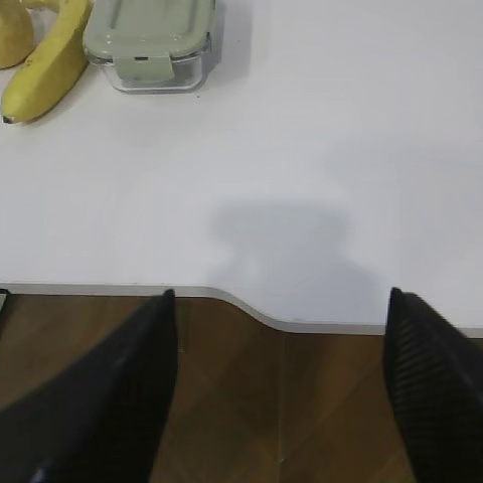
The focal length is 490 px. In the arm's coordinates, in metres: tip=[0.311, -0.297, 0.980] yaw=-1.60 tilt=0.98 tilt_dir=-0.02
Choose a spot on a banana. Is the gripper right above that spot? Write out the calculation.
Banana: at (54, 65)
Spot straight below the gripper: (281, 443)
Offset right in the image: about -0.190 m
Offset up in the image: about 0.302 m
Image right, in the arm's axes = (cos(yaw), sin(yaw)) = (cos(-1.60), sin(-1.60)) = (-0.029, -1.000)
Image up, in the arm's axes = (-sin(yaw), cos(yaw)) = (1.000, -0.029)
Move = offset right * image right + offset up * image up = -0.190 * (-0.029, -1.000) + 0.302 * (1.000, -0.029) = (0.308, 0.181) m
Goal = tip + move = (0.311, -0.297) + (0.308, 0.181) = (0.619, -0.116) m
Length of the move = sqrt(0.308^2 + 0.181^2) = 0.357 m
Lined up (within 0.02 m)? 0.357 >= 0.02, so no
